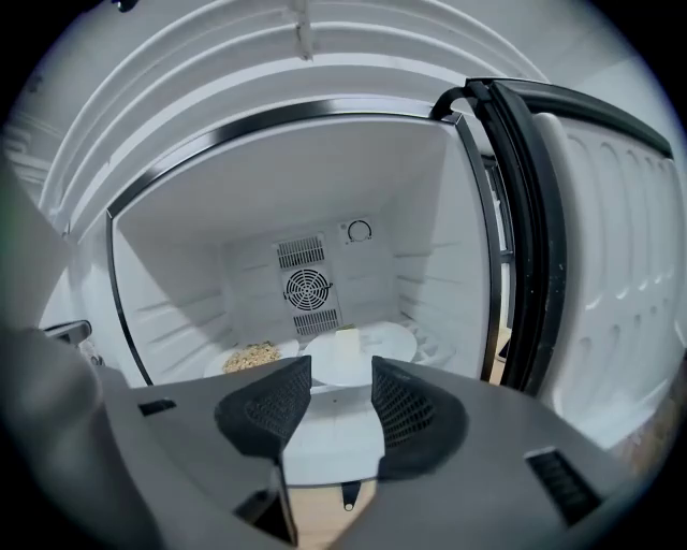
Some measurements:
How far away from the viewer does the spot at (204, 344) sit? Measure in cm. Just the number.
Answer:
20.6
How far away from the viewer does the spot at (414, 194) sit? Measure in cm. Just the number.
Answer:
18.3
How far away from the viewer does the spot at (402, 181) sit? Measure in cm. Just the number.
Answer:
18.7
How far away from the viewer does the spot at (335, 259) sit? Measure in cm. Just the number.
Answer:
31.1
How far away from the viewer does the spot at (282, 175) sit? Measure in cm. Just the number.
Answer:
14.3
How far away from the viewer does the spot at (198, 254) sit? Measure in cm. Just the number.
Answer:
22.7
